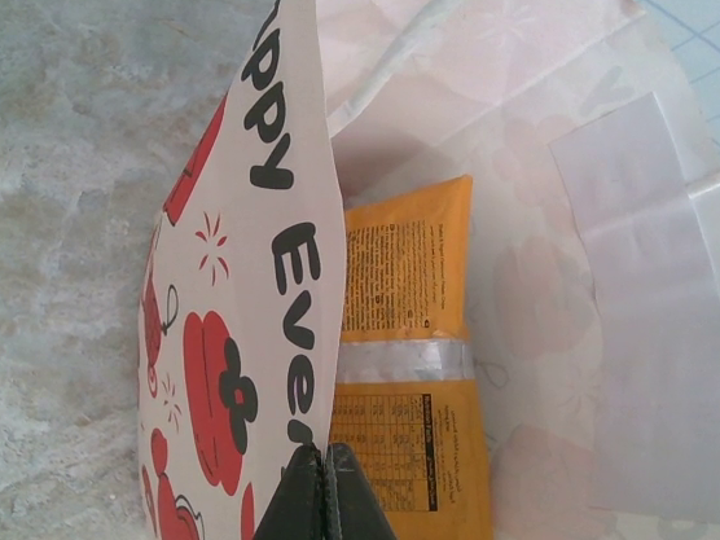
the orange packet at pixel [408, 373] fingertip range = 12 cm
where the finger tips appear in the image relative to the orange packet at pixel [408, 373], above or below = below
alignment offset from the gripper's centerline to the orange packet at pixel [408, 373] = right: 4 cm and down: 5 cm
